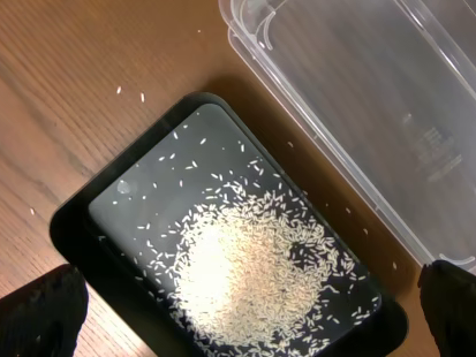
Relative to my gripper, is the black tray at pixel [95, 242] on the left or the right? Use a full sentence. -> With respect to the fingers, the black tray is located on the left.
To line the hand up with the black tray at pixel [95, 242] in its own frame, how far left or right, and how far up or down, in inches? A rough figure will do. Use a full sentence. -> It's 6 inches left and 6 inches down in the gripper's frame.
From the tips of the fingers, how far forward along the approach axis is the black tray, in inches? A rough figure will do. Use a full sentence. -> The forward offset of the black tray from the gripper's fingertips along the gripper's pointing direction is 8 inches.
